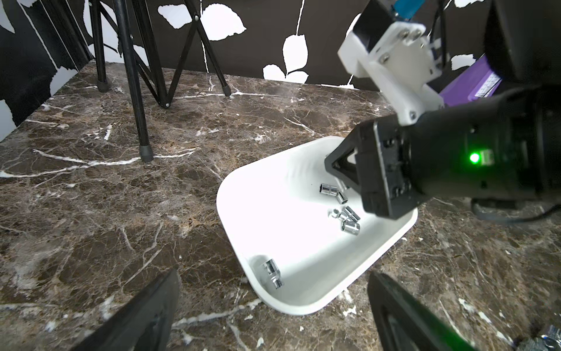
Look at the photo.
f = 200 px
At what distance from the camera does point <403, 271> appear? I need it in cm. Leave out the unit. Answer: 26.6
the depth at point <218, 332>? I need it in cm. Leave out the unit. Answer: 19.6
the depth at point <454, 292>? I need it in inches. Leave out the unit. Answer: 10.2
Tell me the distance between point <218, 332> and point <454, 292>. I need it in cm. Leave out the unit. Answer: 30.0
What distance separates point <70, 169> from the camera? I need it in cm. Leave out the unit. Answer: 28.6
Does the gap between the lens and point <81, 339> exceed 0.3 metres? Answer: no
